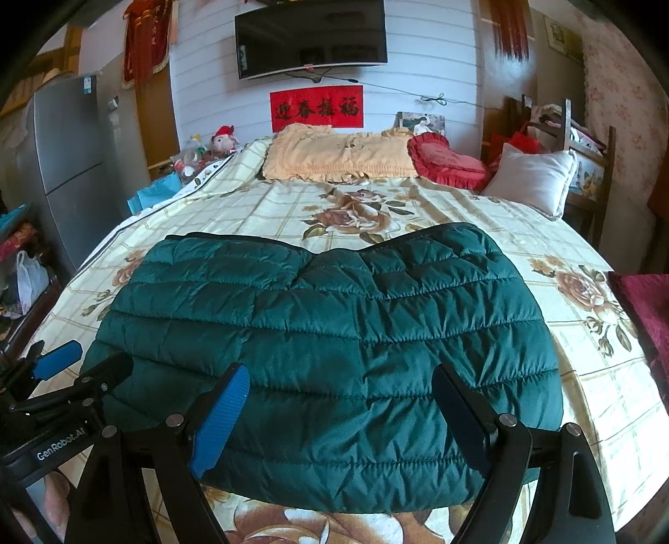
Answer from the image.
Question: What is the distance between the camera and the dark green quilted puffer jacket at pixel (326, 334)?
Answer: 17.8 cm

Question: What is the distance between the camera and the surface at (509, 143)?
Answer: 81.7 cm

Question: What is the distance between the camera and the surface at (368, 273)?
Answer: 23.9 cm

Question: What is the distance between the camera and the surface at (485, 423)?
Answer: 6.4 cm

